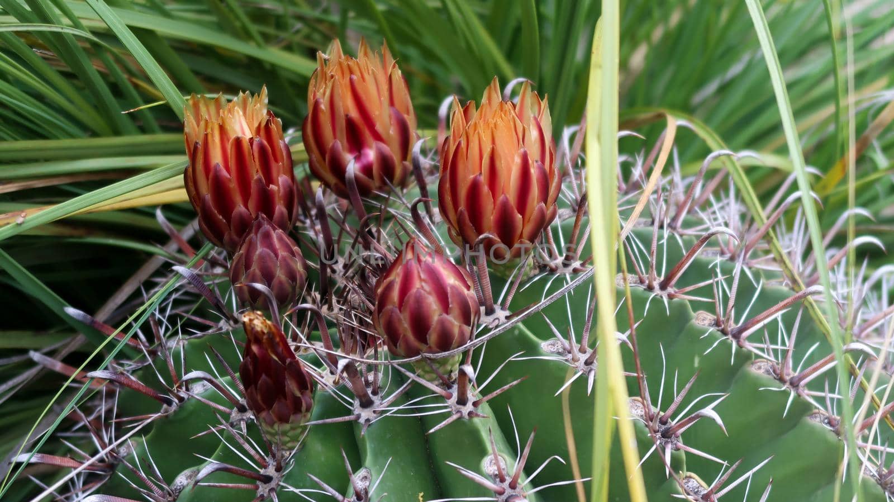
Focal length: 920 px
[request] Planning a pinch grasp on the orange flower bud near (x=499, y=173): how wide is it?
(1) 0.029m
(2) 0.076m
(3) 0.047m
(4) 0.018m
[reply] (1)
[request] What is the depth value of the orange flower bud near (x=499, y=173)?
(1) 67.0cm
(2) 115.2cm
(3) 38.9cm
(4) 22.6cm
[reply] (4)
